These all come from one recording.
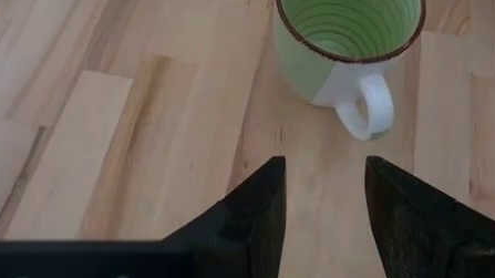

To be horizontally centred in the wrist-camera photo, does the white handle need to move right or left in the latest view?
left
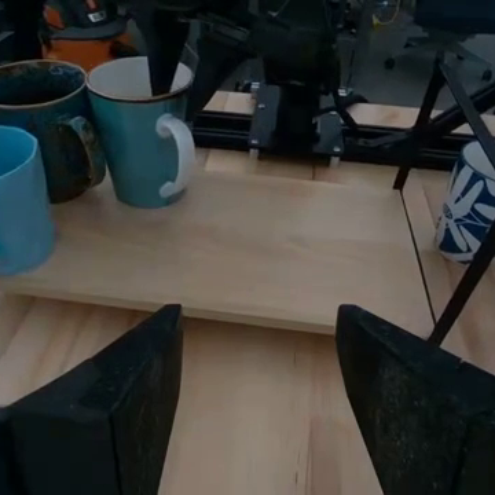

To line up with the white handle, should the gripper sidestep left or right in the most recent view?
left
